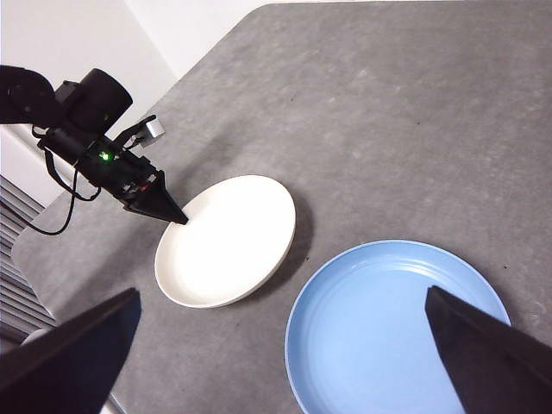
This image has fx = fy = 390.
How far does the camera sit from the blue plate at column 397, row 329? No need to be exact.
0.37 m
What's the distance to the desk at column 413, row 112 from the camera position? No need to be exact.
0.54 m
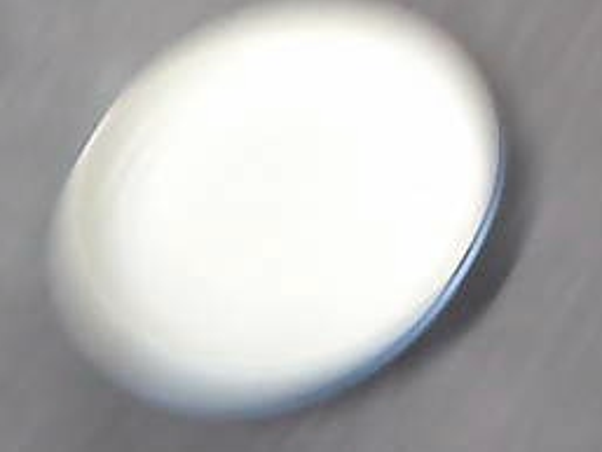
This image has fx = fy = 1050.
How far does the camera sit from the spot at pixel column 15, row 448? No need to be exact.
0.49 m
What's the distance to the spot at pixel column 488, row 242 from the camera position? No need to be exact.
0.48 m
